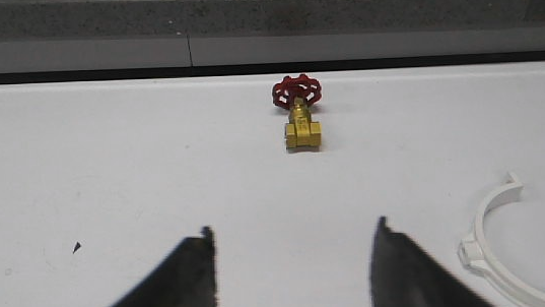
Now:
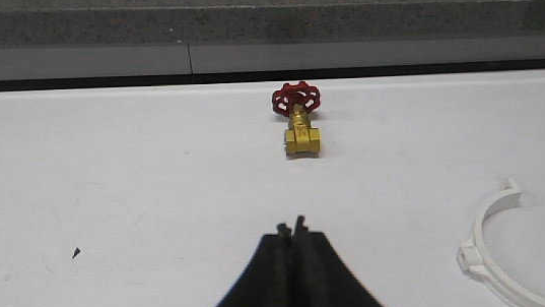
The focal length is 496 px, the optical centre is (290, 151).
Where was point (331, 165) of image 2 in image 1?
[331, 158]
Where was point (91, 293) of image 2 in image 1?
[92, 287]
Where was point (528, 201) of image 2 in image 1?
[529, 195]
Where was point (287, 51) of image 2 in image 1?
[288, 43]
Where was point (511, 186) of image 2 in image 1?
[512, 180]
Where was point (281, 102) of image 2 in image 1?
[282, 95]
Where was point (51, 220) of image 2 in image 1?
[51, 214]
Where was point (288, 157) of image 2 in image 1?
[289, 150]
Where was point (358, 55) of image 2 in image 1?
[359, 47]
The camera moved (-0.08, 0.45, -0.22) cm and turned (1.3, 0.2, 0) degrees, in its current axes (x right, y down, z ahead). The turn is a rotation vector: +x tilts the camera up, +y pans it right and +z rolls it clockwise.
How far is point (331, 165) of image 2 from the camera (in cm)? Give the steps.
Same point in image 1: (331, 158)
Lens distortion: small
Corrected for the turn = (331, 158) rotated by (-1.3, -0.2, 0) degrees = (329, 169)
Parallax in y = 169 - 165 = 4 px, too small to triangulate
Depth by eye ≈ 48.8 cm
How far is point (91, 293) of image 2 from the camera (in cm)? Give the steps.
Same point in image 1: (92, 287)
Lens distortion: small
Corrected for the turn = (92, 287) rotated by (-1.3, -0.2, 0) degrees = (89, 299)
Parallax in y = 299 - 293 = 6 px, too small to triangulate
Depth by eye ≈ 38.0 cm
